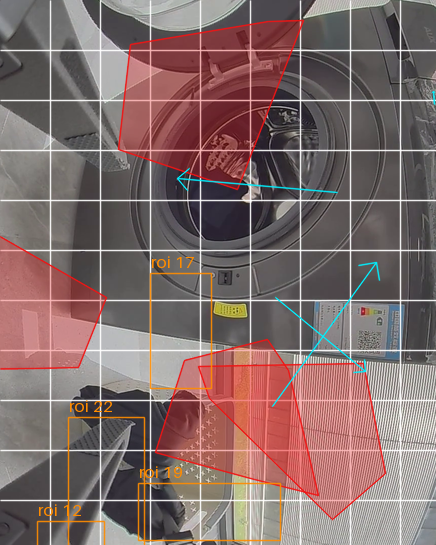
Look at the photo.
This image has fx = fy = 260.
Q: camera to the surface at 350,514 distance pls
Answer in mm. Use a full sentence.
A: Relative to the camera, the surface at 350,514 sits at a depth of 881 mm.
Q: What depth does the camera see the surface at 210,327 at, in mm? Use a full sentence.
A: Looking through the camera, the surface at 210,327 is about 394 mm away.
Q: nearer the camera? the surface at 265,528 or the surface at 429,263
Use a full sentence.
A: Looking at the surface at 265,528 and the surface at 429,263, the camera sits closer to the surface at 429,263.
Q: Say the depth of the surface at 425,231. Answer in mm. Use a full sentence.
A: The camera sees the surface at 425,231 at a depth of 243 mm.
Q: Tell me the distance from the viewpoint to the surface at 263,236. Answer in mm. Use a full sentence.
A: The range from the camera to the surface at 263,236 is 364 mm.
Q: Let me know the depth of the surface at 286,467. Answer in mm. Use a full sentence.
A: The distance between the lens and the surface at 286,467 is 1083 mm.
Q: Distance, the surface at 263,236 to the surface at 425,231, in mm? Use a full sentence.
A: The vector from the surface at 263,236 to the surface at 425,231 has a length of 210 mm.
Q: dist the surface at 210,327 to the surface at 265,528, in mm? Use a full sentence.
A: The segment joining the surface at 210,327 and the surface at 265,528 has a length of 1602 mm.
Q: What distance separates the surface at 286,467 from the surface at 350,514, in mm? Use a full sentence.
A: The straight-line distance between the surface at 286,467 and the surface at 350,514 is 428 mm.
